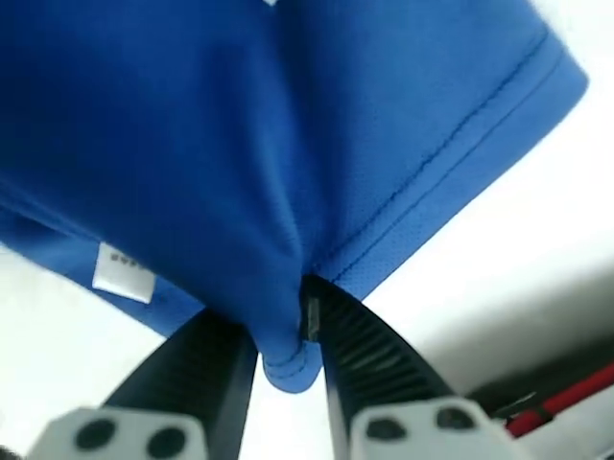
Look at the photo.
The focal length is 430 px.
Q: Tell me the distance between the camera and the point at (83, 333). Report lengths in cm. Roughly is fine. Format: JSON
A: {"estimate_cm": 17}
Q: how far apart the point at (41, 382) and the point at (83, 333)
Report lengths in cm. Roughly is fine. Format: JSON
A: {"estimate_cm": 4}
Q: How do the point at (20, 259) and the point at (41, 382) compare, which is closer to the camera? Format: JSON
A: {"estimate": "point at (20, 259)"}
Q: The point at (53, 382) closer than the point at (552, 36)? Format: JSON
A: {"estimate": false}
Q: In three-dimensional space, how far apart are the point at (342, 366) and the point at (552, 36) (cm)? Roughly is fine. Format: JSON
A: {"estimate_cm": 10}
